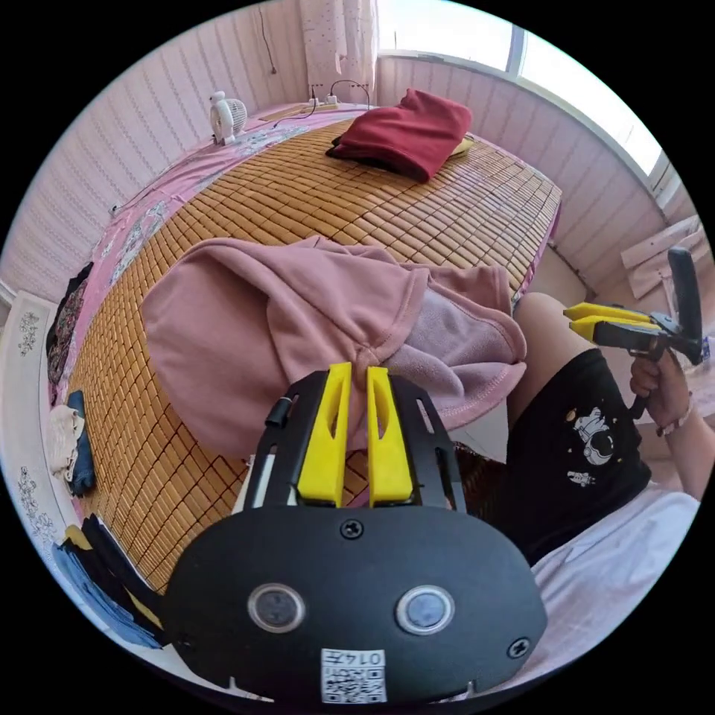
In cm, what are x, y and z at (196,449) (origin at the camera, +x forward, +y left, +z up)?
(27.2, 27.7, -14.2)

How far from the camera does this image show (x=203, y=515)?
0.240 metres

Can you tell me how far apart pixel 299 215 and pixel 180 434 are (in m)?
0.483

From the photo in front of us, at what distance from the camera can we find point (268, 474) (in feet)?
0.209

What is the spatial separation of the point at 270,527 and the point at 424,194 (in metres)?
0.584

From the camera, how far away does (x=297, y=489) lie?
2.41 inches

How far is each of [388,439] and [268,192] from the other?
0.612 meters

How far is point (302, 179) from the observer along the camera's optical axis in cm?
40.3

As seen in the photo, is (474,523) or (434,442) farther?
(434,442)

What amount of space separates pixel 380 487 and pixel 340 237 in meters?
0.388

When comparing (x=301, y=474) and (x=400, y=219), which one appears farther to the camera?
(x=400, y=219)

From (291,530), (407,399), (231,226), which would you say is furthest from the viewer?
(231,226)

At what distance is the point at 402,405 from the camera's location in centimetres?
9.3

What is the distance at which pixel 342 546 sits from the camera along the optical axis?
0.136ft

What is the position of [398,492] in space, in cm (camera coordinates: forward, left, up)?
(6.1, -1.2, -4.2)

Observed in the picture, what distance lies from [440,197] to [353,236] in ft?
0.870

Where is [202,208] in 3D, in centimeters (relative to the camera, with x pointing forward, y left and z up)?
(40.3, 46.5, 46.1)

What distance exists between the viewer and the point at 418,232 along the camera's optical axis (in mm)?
349

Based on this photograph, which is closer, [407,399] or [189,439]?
[407,399]

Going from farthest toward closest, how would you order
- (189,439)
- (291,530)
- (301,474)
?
(189,439), (301,474), (291,530)

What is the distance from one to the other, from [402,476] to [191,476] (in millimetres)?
391

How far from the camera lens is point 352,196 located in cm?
37.8

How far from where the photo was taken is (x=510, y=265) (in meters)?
0.334
